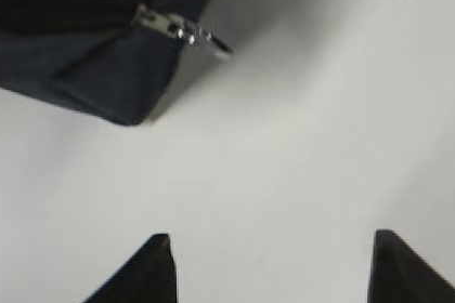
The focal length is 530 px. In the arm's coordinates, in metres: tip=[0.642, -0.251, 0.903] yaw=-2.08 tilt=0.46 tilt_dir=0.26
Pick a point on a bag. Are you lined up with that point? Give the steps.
Bag: at (33, 4)
Going straight down, the gripper lands at: (352, 185)
Gap right in the image ~ -0.060 m
Gap up in the image ~ 0.063 m
Image right, in the arm's axes = (cos(yaw), sin(yaw)) = (cos(-2.08), sin(-2.08)) = (-0.487, -0.873)
Image up, in the arm's axes = (-sin(yaw), cos(yaw)) = (0.873, -0.487)
Move = gap right * image right + gap up * image up = -0.060 * (-0.487, -0.873) + 0.063 * (0.873, -0.487) = (0.084, 0.022) m
Target = tip + move = (0.642, -0.251) + (0.084, 0.022) = (0.726, -0.229) m
Distance to move = sqrt(0.084**2 + 0.022**2) = 0.087 m
Lined up (within 0.02 m)? 0.087 >= 0.02, so no
